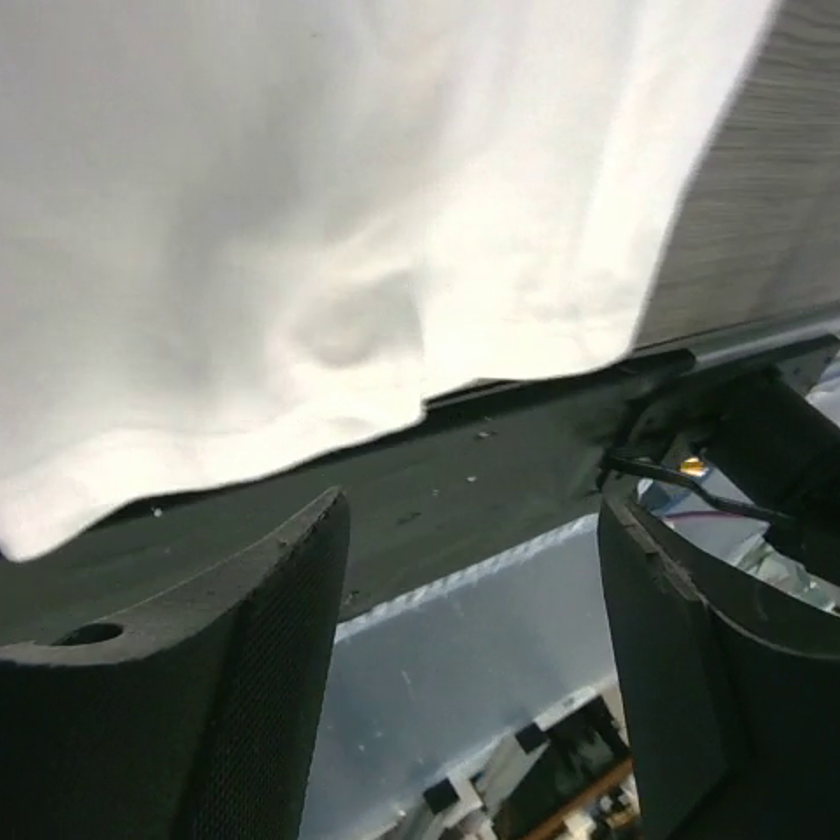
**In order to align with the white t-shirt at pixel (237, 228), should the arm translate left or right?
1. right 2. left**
2

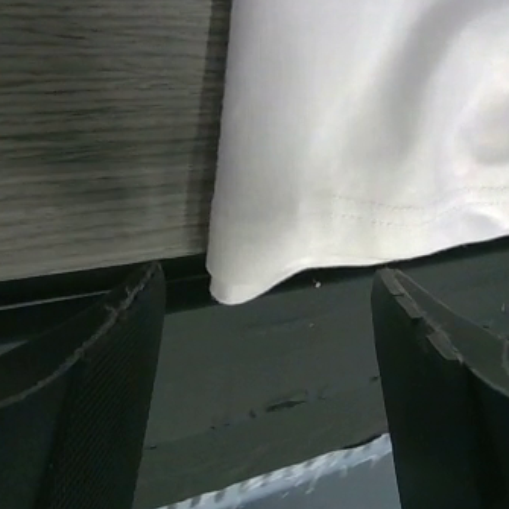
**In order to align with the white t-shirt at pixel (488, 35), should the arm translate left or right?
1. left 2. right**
2

